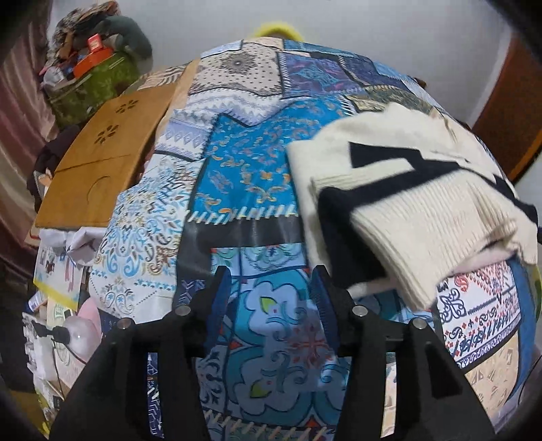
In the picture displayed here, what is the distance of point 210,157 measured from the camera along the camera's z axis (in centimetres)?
27.0

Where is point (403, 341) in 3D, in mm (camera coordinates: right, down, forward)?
(52, 48, 59)

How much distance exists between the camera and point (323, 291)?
9.4cm

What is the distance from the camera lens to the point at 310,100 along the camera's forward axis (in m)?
0.328

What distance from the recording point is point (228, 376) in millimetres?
123

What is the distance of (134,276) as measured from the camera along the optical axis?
179 mm

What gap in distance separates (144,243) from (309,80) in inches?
19.03

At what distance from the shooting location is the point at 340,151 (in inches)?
8.40

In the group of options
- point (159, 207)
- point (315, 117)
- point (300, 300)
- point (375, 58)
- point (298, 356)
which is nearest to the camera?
point (298, 356)

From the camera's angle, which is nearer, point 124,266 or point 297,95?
point 124,266

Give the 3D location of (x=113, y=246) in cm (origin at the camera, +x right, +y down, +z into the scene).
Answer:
(-17.9, 3.1, 18.5)

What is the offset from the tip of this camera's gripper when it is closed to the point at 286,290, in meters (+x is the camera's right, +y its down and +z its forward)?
(0.012, 0.025, 0.035)

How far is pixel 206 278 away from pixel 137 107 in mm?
553

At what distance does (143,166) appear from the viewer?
34.3cm

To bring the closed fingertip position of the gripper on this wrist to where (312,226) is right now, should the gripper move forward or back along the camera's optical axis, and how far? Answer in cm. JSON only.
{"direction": "forward", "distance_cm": 4.4}

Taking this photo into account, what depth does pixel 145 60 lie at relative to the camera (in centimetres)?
94.9

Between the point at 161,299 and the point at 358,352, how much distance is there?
190mm

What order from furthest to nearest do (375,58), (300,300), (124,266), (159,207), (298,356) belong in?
(375,58) → (159,207) → (124,266) → (300,300) → (298,356)

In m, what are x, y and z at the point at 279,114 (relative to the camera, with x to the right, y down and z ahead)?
(0.014, -0.192, 0.350)

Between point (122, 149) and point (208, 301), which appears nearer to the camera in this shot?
point (208, 301)

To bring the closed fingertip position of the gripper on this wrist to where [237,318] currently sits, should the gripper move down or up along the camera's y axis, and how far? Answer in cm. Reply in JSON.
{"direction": "down", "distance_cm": 5.0}

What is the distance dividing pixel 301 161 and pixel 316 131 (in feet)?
0.267

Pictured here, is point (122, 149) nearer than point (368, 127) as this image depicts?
No

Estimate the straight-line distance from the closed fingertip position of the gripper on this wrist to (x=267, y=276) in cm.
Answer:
5.3

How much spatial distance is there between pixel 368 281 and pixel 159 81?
872 millimetres

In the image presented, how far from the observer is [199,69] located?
44.4 centimetres

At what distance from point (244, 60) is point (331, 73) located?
238mm
